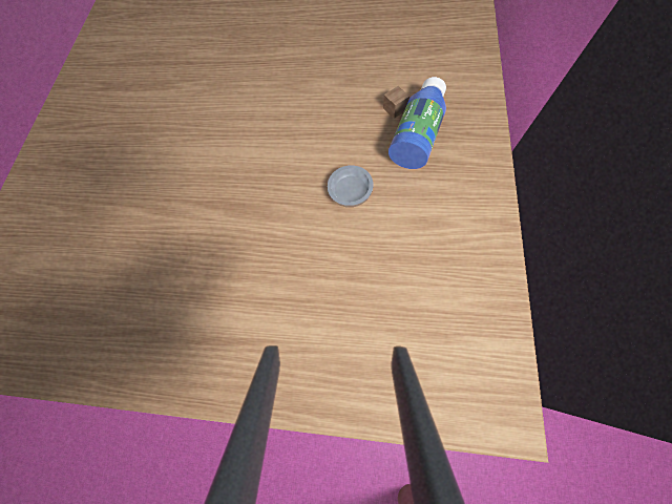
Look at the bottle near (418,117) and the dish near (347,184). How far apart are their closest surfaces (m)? around 0.033 m
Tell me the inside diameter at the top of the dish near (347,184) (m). around 0.047 m
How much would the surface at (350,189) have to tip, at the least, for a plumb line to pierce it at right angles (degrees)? around 0 deg
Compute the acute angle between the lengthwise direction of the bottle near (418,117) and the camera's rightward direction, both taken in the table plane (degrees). around 68 deg
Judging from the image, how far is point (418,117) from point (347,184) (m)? around 0.113 m
